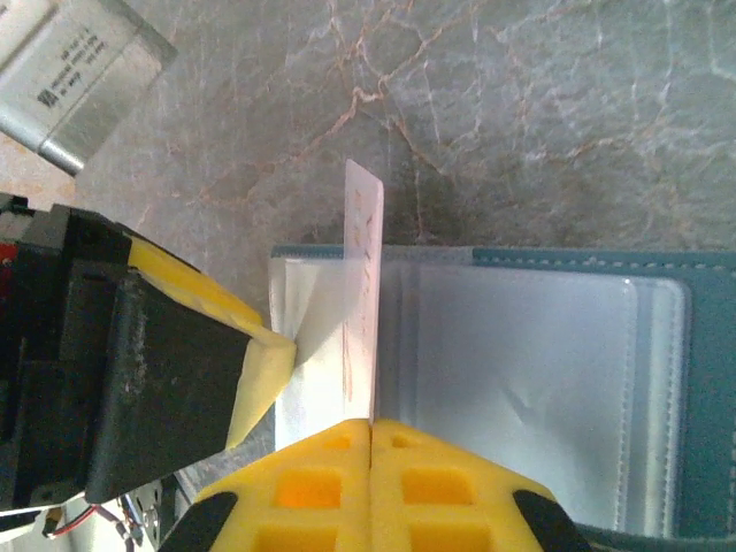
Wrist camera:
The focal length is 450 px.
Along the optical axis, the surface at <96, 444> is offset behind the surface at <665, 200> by 2.9 cm.
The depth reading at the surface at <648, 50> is 8.6 cm.
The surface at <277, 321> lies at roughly 17.5 cm from the camera.
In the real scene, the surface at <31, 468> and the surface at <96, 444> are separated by 1.4 cm, point to point.
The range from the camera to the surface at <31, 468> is 10.9 cm.
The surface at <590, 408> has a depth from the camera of 9.1 cm.
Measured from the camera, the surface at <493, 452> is 10.8 cm away.
